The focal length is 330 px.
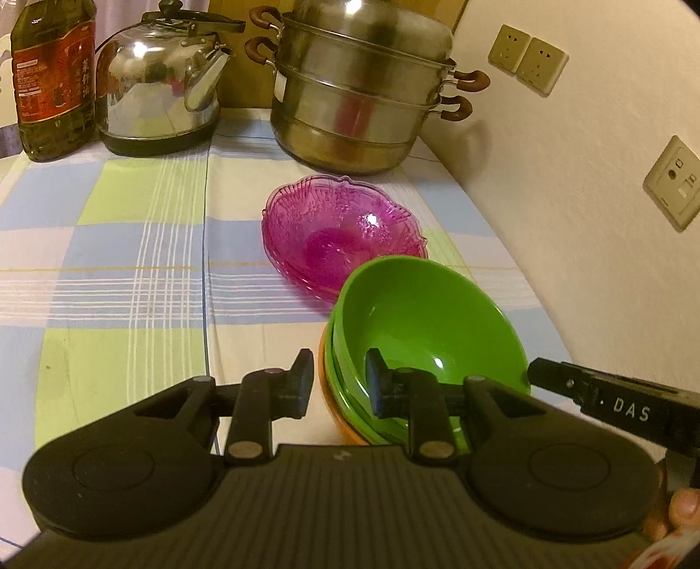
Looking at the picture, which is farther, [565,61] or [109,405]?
[565,61]

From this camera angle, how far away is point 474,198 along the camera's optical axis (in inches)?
22.91

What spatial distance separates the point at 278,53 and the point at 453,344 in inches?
17.95

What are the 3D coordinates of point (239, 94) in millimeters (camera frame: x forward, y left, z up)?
(558, 204, 366)

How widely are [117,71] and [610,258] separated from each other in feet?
2.43

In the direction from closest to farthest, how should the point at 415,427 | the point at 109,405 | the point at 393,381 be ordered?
the point at 415,427
the point at 393,381
the point at 109,405

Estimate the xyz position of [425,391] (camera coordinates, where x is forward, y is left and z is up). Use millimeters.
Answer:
(89, -25, -33)

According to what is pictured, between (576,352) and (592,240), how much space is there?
16.4cm

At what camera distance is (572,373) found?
0.467 feet

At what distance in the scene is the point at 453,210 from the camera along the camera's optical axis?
0.53 m

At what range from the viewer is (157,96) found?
36.3 centimetres

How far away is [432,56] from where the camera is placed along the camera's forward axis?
36.9 centimetres

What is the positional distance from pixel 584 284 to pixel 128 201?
0.64m

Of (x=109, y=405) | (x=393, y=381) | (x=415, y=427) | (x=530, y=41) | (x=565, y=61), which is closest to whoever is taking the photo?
(x=415, y=427)

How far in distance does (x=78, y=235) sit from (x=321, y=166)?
0.37 metres

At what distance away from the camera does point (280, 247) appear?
323 mm

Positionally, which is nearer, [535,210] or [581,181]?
[581,181]

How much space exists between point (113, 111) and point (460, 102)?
55.3 centimetres

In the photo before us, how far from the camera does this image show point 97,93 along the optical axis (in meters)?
0.34

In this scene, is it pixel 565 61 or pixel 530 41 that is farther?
pixel 530 41

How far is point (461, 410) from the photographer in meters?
0.09

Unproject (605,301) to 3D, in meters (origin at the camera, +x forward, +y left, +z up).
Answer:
(0.339, -0.363, -0.034)

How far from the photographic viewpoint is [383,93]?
390 mm
